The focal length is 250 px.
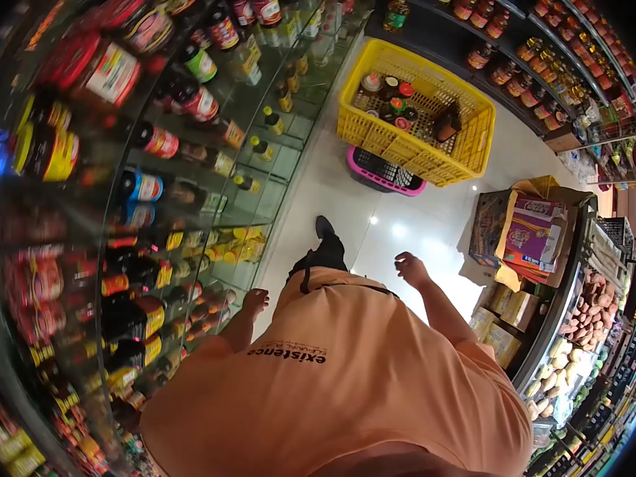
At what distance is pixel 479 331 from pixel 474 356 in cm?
151.6

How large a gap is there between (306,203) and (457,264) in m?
1.15

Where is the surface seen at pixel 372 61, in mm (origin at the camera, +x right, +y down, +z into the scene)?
(243, -753, 824)

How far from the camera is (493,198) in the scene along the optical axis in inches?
51.52

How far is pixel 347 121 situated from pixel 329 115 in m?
0.81

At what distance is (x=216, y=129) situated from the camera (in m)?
0.62

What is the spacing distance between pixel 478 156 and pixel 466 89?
27.3cm

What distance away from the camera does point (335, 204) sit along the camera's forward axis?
59.67 inches

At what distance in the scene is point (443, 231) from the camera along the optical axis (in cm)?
165.8

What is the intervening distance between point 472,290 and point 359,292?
5.150ft

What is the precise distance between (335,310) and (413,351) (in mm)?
152

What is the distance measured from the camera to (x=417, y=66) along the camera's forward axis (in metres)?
0.74

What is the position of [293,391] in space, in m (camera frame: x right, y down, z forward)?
(-0.022, 0.150, 0.205)

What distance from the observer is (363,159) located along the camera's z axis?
1464mm

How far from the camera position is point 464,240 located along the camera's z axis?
149.6 centimetres

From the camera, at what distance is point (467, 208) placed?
4.984 ft

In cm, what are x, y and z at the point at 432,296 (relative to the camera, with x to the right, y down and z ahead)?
(28.9, 14.3, 55.4)

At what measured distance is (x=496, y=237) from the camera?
1.23 metres
